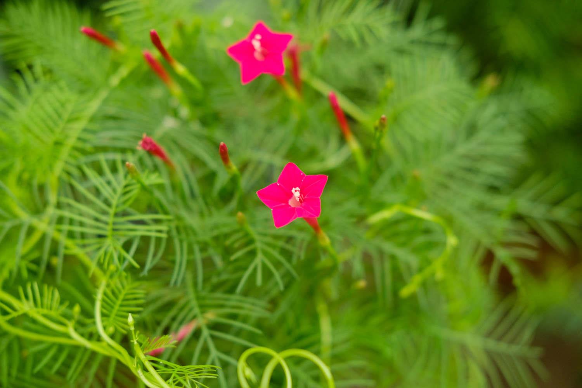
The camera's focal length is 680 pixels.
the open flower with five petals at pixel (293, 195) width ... 0.7 inches
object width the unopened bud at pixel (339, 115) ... 0.1 inches
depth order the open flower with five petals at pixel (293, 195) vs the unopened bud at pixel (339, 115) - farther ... the unopened bud
